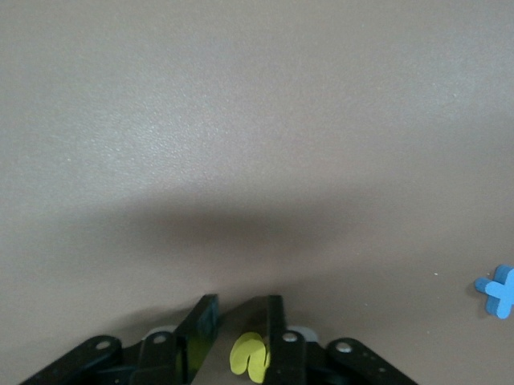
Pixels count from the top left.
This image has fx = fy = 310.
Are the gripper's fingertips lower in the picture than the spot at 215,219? Yep
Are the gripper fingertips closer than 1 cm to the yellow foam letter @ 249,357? Nope
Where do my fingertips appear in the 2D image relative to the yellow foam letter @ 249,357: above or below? Above
